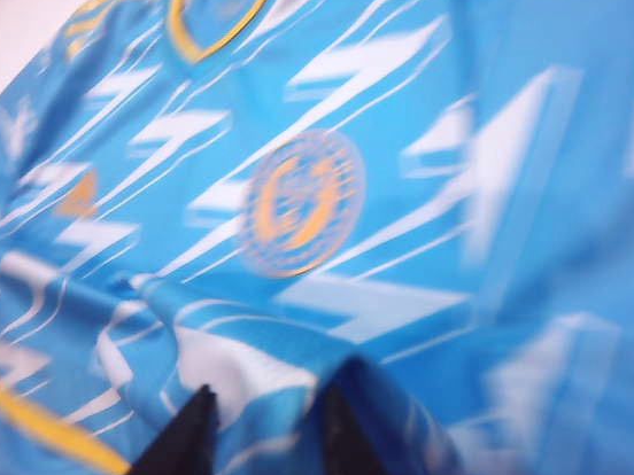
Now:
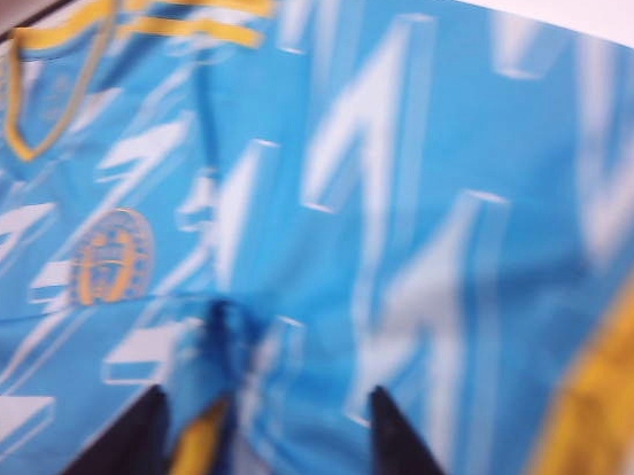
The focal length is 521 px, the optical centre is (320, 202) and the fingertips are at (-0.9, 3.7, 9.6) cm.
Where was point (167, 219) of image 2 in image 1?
[389, 156]
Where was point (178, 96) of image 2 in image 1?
[417, 2]
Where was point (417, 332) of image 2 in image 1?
out of view
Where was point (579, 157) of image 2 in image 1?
out of view
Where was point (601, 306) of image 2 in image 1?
out of view
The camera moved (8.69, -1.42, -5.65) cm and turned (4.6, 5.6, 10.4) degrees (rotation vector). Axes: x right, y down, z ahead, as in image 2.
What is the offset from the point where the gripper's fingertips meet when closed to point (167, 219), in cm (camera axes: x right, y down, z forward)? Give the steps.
In image 1: (389, 156)
Lens distortion: small
Corrected for the turn = (389, 156) rotated by (-4.6, -5.6, -10.4) degrees = (332, 191)
Parallax in x = 332 - 167 = 165 px
Pixels from centre = 332 - 320 = 12 px
Depth = (focal length * move right - pixels from centre * move ahead) / parallax = (521 * 8.69 - 12 * (-5.65)) / 165 = (4527.49 - (-67.8)) / 165 = 4595.29 / 165 = 27.9 cm
Right of the camera = (x - centre x) * depth / focal length = (167 - 320) * 27.9 / 521 = -8.2 cm
Down from the camera = (y - centre y) * depth / focal length = (219 - 202) * 27.9 / 521 = 0.9 cm
Offset = (right, down, depth) - fingertips = (-8.2, 0.9, 27.9) - (-0.9, 3.7, 9.6) = (-7.3, -2.8, 18.3) cm
Is that point where the fingertips would close? no
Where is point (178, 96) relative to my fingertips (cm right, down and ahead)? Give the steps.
In image 1: (417, 2)
Lens distortion: small
Corrected for the turn = (417, 2) rotated by (-4.6, -5.6, -10.4) degrees = (331, 41)
Parallax in x = 331 - 178 = 153 px
Pixels from centre = 331 - 320 = 11 px
Depth = (focal length * move right - pixels from centre * move ahead) / parallax = (521 * 8.69 - 11 * (-5.65)) / 153 = (4527.49 - (-62.15)) / 153 = 4589.64 / 153 = 30.0 cm
Right of the camera = (x - centre x) * depth / focal length = (178 - 320) * 30.0 / 521 = -8.2 cm
Down from the camera = (y - centre y) * depth / focal length = (96 - 202) * 30.0 / 521 = -6.1 cm
Offset = (right, down, depth) - fingertips = (-8.2, -6.1, 30.0) - (-0.9, 3.7, 9.6) = (-7.3, -9.8, 20.4) cm
Is that point where the fingertips would close? no
